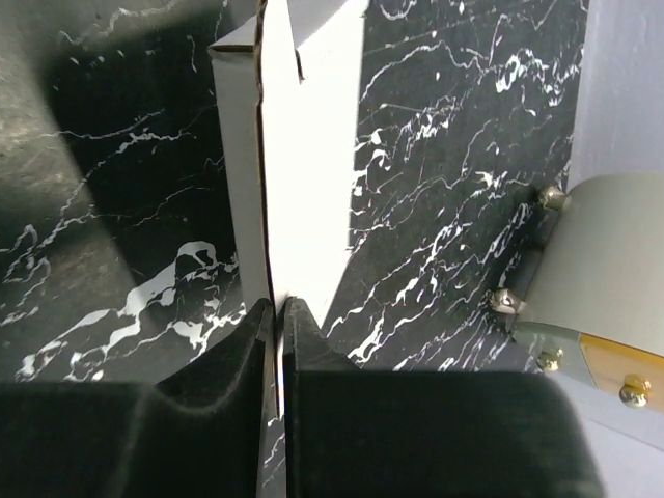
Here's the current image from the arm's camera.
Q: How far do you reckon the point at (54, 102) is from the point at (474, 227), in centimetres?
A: Roughly 34.7 cm.
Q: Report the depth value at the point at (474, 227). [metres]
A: Roughly 0.412 m.
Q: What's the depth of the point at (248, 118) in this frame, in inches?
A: Roughly 4.9 in.
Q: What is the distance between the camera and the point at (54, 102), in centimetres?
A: Roughly 14.6 cm.
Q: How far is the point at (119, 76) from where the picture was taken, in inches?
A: Roughly 6.3 in.
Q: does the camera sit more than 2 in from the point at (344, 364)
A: Yes.
